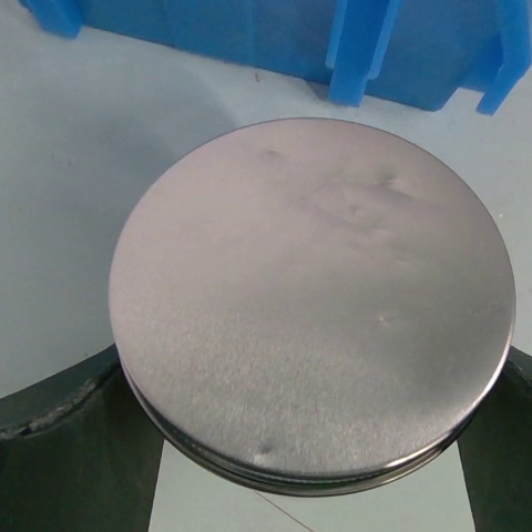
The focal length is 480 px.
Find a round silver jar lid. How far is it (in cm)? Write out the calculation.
Pixel: (313, 299)
Endpoints: (110, 307), (515, 307)
Apparent span = 515 - 110 = 405 px
Actual span: about 7.8 cm
Depth = focal length * actual span / apparent span = 480 * 7.8 / 405 = 9.2 cm
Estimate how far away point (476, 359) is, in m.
0.089
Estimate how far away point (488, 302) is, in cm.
9.4
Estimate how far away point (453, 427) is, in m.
0.083
